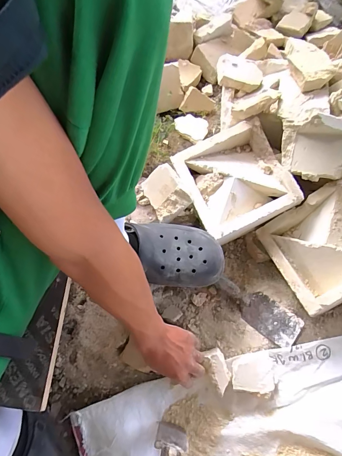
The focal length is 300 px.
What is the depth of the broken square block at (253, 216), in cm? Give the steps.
Edges: (212, 136), (261, 224)
Actual span ≈ 20.8 cm
Span in pixels = √((261 - 212)² + (224 - 136)²) = 101 px
Depth = focal length · actual span / span in pixels = 300 · 20.8 / 101 = 61.8 cm
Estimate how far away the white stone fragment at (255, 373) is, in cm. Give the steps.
Edges: (231, 373), (273, 373)
Actual span ≈ 8.0 cm
Span in pixels = 273 - 231 = 42 px
Depth = focal length · actual span / span in pixels = 300 · 8.0 / 42 = 57.1 cm
